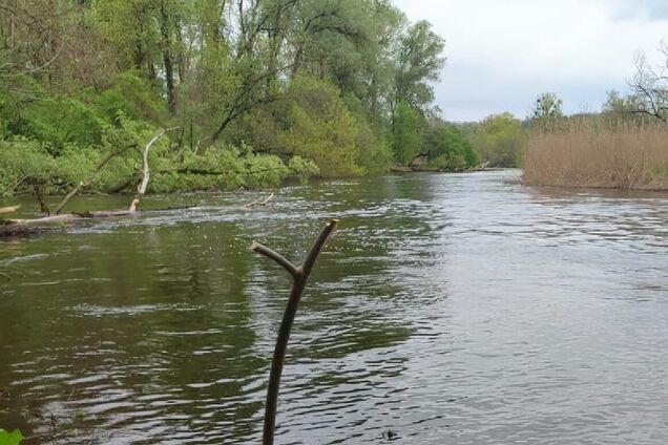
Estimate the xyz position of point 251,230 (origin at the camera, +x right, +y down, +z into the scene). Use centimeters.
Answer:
(-211, 20, 1936)

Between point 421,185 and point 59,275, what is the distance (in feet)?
109

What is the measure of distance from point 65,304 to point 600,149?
30.4 meters

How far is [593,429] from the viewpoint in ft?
18.9

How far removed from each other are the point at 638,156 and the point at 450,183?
47.7 ft

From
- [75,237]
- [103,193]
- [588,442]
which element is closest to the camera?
[588,442]

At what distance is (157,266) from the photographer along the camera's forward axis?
1377 centimetres

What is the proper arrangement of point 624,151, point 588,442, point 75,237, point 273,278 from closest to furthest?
point 588,442, point 273,278, point 75,237, point 624,151

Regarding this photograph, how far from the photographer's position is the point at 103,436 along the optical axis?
566cm

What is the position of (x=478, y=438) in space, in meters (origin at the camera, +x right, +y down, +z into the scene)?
(1.07, 1.60, 5.59)

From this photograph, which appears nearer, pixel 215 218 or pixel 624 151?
pixel 215 218

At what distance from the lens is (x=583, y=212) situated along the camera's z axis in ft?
77.7

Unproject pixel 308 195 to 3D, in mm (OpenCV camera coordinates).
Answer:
(-1138, -1184, 33375)

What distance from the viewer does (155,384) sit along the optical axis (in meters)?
6.89

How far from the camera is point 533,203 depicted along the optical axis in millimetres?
28281

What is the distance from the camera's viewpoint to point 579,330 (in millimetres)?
8750

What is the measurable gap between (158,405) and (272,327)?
2754mm

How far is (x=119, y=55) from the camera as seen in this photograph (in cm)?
4409

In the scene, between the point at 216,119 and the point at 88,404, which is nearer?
the point at 88,404

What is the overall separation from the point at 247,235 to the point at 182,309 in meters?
8.19

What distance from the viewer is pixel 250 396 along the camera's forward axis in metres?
6.52

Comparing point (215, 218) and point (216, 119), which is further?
point (216, 119)

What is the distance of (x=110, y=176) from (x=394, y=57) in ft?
173
